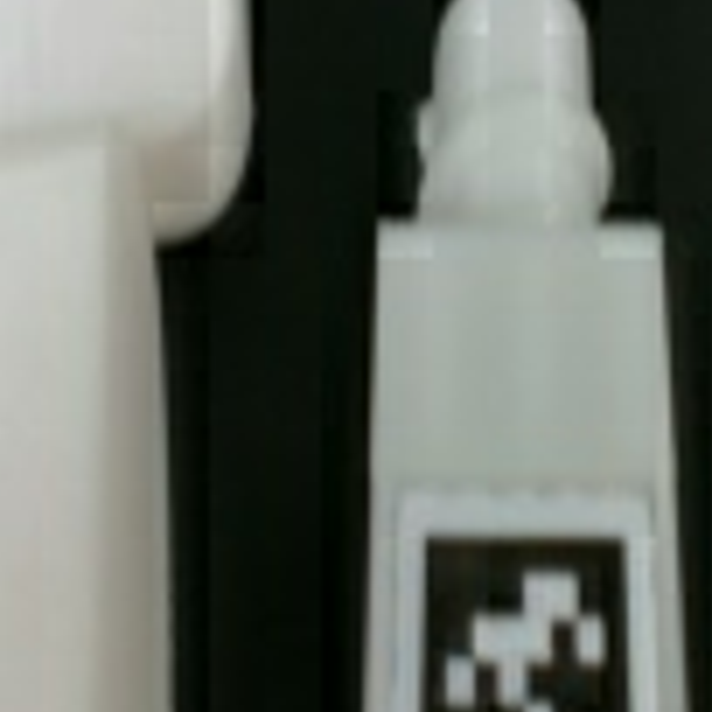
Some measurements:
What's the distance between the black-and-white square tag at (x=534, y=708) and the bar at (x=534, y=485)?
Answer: 1.3cm
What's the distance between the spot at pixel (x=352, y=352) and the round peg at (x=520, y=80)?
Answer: 3.5cm
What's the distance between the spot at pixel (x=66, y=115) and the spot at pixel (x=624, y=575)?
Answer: 7.5cm
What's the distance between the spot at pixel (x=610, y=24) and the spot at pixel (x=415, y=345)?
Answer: 6.5cm
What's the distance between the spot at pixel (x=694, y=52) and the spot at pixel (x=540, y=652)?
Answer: 7.8cm
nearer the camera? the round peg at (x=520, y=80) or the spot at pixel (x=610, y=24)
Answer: The round peg at (x=520, y=80)
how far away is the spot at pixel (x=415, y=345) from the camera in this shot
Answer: 11.2cm
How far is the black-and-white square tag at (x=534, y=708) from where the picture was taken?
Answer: 9.9cm
